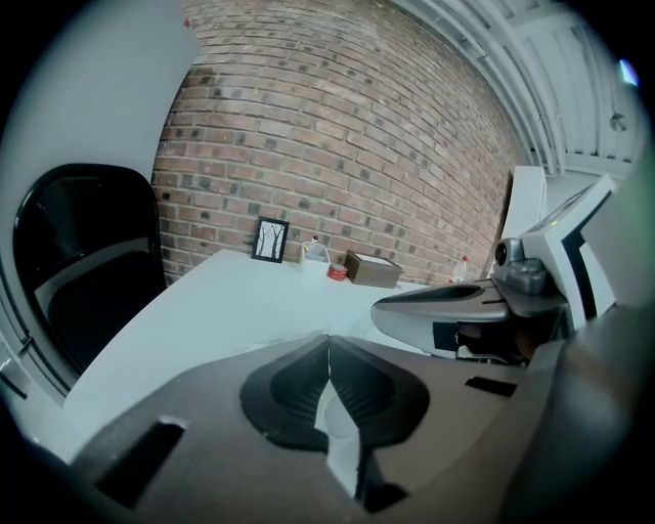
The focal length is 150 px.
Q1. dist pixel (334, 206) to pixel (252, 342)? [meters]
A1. I'd say 0.509 m.

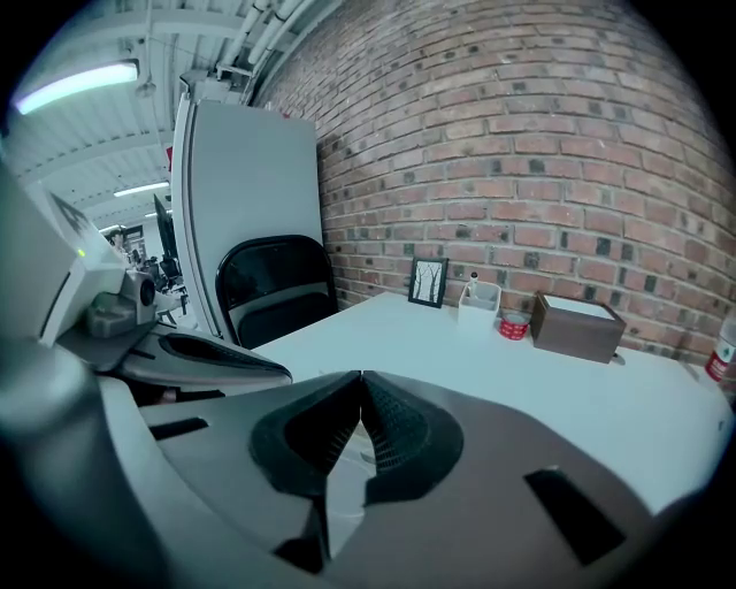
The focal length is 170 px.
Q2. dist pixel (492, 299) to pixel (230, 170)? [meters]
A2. I'd say 0.885 m.

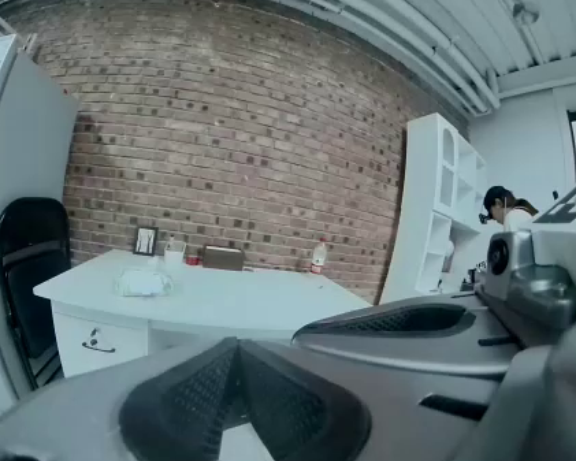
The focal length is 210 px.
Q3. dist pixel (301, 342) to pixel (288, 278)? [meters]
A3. I'd say 0.975 m.

